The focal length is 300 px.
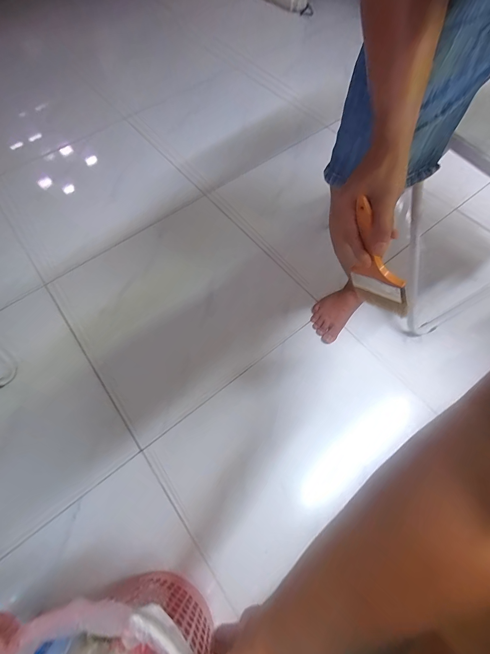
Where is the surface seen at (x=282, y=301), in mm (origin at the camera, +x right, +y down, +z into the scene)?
(105, -72, 842)

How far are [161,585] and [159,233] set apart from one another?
0.879 metres

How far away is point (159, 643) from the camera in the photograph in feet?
1.012

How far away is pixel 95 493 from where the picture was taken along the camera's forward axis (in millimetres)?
641

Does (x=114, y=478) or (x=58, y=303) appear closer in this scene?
(x=114, y=478)

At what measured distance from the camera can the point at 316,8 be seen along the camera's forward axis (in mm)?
1413

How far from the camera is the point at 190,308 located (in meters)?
0.845

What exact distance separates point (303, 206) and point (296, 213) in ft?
0.154

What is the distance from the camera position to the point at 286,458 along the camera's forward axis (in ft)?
2.284

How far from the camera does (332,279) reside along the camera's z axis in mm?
849

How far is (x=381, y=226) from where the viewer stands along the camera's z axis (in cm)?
35.6

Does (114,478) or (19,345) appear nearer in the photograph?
(114,478)

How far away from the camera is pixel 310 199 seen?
106.1 centimetres

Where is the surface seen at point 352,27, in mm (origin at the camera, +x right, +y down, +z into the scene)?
(508, -1412, 1410)

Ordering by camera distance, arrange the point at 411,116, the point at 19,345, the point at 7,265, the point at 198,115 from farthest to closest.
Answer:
1. the point at 198,115
2. the point at 7,265
3. the point at 19,345
4. the point at 411,116

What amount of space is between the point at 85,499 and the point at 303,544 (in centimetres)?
46.6

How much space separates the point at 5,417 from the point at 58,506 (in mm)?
257

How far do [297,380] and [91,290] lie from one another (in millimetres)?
638

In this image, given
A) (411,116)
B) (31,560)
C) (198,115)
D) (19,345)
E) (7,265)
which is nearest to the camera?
(411,116)

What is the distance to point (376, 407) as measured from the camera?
29.49 inches

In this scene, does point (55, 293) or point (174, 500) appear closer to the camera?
point (174, 500)

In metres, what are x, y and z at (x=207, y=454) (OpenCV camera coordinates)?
(-0.086, 0.292, 0.682)

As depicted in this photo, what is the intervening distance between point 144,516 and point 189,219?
832mm
